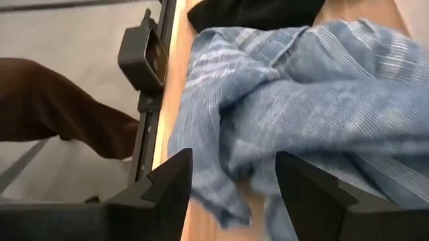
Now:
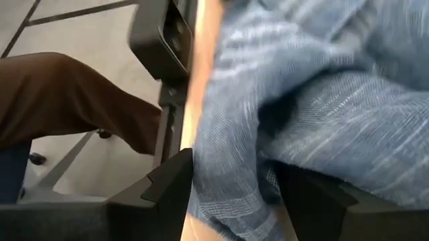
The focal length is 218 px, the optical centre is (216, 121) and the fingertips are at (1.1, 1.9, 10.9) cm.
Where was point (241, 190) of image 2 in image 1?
[207, 164]
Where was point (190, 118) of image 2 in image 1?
[163, 122]
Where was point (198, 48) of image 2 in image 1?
[172, 67]
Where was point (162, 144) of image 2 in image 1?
[140, 143]
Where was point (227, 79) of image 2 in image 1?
[196, 88]
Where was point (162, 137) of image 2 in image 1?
[140, 137]
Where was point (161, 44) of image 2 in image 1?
[143, 64]
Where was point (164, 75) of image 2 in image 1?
[143, 87]
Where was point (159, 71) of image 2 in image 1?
[139, 84]
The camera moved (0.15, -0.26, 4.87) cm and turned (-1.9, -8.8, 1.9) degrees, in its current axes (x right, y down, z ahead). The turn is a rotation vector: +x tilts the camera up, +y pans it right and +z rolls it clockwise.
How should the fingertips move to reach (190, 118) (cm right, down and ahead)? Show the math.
In image 1: (163, 122)
Lens distortion: small
With the camera's turn undone = (163, 122) rotated by (1.9, 8.8, -1.9) degrees = (197, 116)
Disparity in x = 197 - 190 = 7 px, too small to triangulate
Depth ≈ 16.4 cm
Right of the camera = (x - centre x) · depth / focal length = (190 - 216) · 16.4 / 218 = -2.0 cm
Down from the camera = (y - centre y) · depth / focal length = (118 - 121) · 16.4 / 218 = -0.2 cm
From the fingertips = (right, down, depth) - fingertips = (-2.0, -0.2, 16.4) - (1.1, 1.9, 10.9) = (-3.1, -2.1, 5.5) cm
If I closed now, would that point be between the fingertips? no
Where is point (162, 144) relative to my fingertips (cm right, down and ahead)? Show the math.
In image 1: (140, 143)
Lens distortion: small, but the point shifts too little to triangulate reliably
Depth ≈ 16.2 cm
Right of the camera = (x - centre x) · depth / focal length = (162 - 216) · 16.2 / 218 = -4.0 cm
Down from the camera = (y - centre y) · depth / focal length = (144 - 121) · 16.2 / 218 = 1.7 cm
From the fingertips = (right, down, depth) - fingertips = (-4.0, 1.7, 16.2) - (1.1, 1.9, 10.9) = (-5.1, -0.2, 5.3) cm
If I closed now, would that point be between the fingertips? no
